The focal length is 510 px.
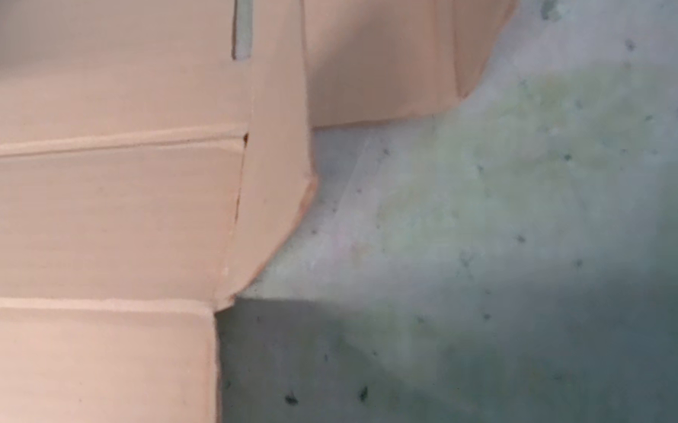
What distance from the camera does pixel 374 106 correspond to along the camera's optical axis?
12.1cm

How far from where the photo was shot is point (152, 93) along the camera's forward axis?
0.124 meters

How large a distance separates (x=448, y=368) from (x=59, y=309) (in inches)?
3.45

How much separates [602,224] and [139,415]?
0.330 ft

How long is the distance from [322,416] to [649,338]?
6.1 centimetres

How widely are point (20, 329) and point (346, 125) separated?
3.54 inches

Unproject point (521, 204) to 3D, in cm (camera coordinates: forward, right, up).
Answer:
(11.7, 3.4, 0.0)

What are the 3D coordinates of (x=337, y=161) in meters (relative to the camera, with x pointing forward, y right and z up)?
(0.120, -0.001, 0.010)

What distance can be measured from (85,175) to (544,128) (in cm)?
10.2

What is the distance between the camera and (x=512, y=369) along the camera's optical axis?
111 millimetres

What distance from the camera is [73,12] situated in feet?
0.427

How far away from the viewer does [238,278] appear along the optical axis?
0.363ft

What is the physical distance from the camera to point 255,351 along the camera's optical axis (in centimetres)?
11.3

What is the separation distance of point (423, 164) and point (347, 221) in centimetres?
1.9

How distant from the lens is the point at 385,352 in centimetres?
11.2

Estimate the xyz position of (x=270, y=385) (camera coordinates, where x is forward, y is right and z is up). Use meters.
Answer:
(0.111, -0.015, -0.036)

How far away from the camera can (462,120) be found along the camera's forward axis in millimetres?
121

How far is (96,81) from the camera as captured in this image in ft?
0.412
